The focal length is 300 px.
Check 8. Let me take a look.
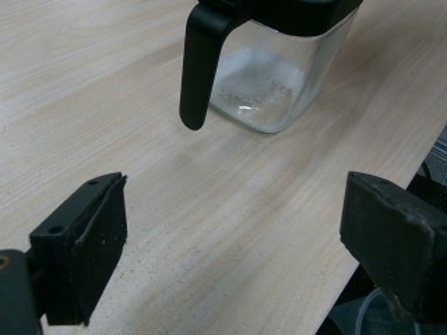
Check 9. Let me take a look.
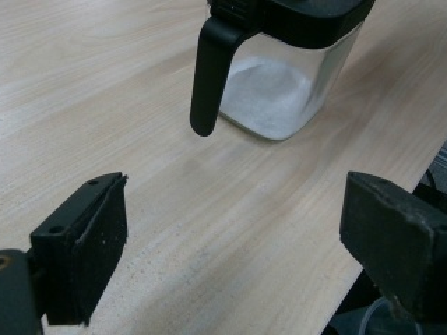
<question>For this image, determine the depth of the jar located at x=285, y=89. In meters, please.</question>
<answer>0.173 m</answer>
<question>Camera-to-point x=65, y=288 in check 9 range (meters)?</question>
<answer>0.063 m</answer>
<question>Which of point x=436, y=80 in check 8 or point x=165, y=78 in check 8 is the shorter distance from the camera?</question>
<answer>Point x=165, y=78 in check 8</answer>
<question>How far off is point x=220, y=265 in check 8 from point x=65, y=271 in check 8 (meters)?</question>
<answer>0.085 m</answer>
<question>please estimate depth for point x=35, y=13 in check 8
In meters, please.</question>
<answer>0.244 m</answer>
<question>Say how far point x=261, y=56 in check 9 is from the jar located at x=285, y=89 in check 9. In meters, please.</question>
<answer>0.024 m</answer>
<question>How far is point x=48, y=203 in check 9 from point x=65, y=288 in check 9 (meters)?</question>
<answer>0.104 m</answer>
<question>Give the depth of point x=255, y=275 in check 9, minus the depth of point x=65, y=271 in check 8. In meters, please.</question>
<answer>0.079 m</answer>
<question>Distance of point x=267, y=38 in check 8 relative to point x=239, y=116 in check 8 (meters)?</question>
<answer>0.052 m</answer>
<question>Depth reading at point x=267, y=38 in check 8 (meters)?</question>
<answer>0.148 m</answer>
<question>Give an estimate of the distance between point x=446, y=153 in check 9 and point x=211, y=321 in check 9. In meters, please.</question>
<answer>1.380 m</answer>
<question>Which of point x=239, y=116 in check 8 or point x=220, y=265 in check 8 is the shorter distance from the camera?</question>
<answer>Point x=220, y=265 in check 8</answer>
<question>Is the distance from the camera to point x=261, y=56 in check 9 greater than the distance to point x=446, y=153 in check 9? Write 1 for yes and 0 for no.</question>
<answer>0</answer>
